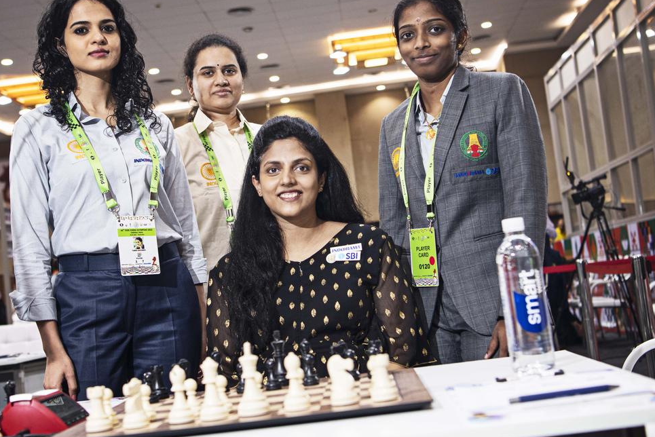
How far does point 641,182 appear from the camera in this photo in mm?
8207

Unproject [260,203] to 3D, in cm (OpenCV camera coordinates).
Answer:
(-19, -4, 208)

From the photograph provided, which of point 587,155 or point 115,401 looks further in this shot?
point 587,155

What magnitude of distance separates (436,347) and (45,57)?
4.55ft

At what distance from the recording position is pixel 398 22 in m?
2.31

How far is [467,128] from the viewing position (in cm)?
216

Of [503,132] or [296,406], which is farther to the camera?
[503,132]

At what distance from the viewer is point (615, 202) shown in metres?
9.13

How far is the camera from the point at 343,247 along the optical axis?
6.25 feet

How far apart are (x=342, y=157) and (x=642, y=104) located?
806cm

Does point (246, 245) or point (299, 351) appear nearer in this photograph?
point (299, 351)

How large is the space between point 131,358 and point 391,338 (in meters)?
0.68

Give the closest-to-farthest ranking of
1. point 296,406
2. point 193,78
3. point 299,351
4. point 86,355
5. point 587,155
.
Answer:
point 296,406, point 299,351, point 86,355, point 193,78, point 587,155

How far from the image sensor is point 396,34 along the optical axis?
7.65 feet

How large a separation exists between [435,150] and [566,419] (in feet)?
4.35

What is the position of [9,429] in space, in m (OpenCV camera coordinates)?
(-0.52, 0.34, 1.22)

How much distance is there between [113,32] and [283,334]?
3.25 ft

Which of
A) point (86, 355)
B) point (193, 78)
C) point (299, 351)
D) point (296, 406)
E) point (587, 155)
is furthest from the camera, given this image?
point (587, 155)

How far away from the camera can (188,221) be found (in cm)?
231

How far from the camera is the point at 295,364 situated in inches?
46.7

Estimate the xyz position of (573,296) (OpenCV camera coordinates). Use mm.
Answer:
(2979, 947, 9328)

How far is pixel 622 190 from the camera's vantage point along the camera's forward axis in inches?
353

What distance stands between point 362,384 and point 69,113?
1.21m
